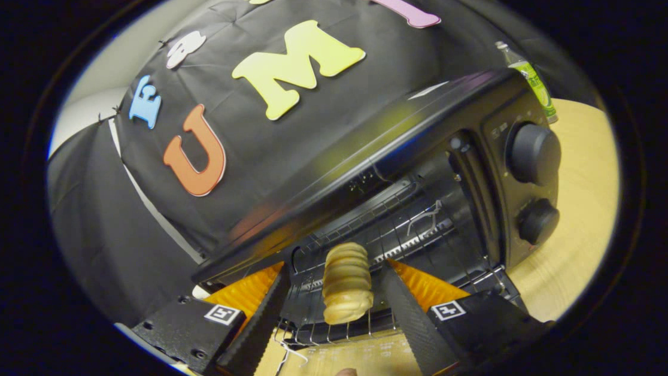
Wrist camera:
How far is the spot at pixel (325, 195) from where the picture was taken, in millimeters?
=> 70mm
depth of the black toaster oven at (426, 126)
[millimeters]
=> 58mm
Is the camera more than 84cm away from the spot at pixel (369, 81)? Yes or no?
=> no
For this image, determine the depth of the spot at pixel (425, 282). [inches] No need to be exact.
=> 4in
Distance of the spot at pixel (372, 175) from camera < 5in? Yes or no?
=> yes
